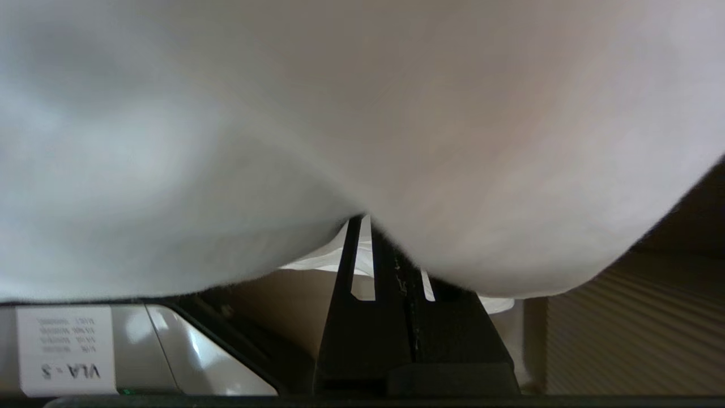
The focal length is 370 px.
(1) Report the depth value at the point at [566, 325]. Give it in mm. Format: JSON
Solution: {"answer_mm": 479}
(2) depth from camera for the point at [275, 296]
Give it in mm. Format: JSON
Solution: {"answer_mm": 626}
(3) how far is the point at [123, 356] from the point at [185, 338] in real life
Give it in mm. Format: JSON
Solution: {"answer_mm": 69}
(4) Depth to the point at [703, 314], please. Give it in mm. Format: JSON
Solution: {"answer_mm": 310}
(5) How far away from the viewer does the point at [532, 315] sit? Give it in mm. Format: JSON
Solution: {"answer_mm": 578}
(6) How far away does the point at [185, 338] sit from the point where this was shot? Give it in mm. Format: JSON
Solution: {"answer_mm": 396}
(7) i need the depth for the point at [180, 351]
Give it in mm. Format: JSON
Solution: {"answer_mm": 395}
